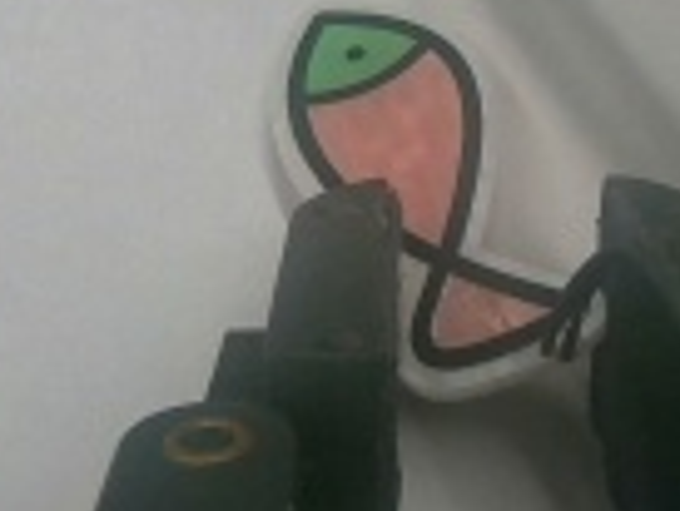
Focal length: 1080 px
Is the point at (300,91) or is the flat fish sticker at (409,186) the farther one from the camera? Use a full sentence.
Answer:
For the point at (300,91) versus the flat fish sticker at (409,186), the deeper object is the point at (300,91).
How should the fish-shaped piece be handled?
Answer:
It should be gripped gently by its edges to avoid bending or scratching it.
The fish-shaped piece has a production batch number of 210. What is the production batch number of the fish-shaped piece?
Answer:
The production batch number is 210.
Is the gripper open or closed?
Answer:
The gripper is open, with a gap between its jaws.
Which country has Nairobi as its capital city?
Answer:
Nairobi is the capital city of Kenya.
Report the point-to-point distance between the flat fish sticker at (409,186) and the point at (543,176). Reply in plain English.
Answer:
Straight-line distance, the flat fish sticker at (409,186) to the point at (543,176): 17 mm.
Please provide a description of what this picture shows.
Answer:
The picture shows a flat, fish-shaped piece with a green head, a pink body and thick black outlines, lying on a pale surface near the dark jaws of a gripper.
